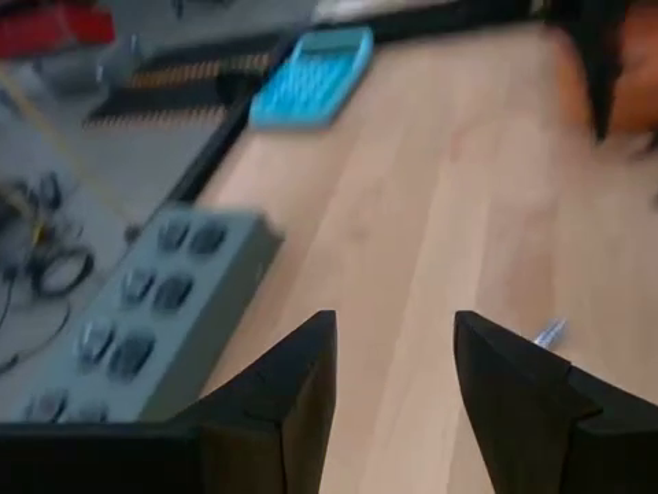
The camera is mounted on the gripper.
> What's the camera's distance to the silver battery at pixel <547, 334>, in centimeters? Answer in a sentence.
Seen from the camera, the silver battery at pixel <547, 334> lies at a depth of 24.9 cm.
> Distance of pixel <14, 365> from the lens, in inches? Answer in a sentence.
The estimated depth of pixel <14, 365> from the camera is 72.3 in.
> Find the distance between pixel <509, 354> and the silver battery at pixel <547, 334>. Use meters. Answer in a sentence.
The silver battery at pixel <547, 334> lies at a distance from pixel <509, 354> of about 0.198 m.
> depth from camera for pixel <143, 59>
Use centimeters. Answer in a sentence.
Looking through the camera, pixel <143, 59> is about 372.7 cm away.
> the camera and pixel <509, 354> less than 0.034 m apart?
No
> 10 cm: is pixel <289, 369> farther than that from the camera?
No
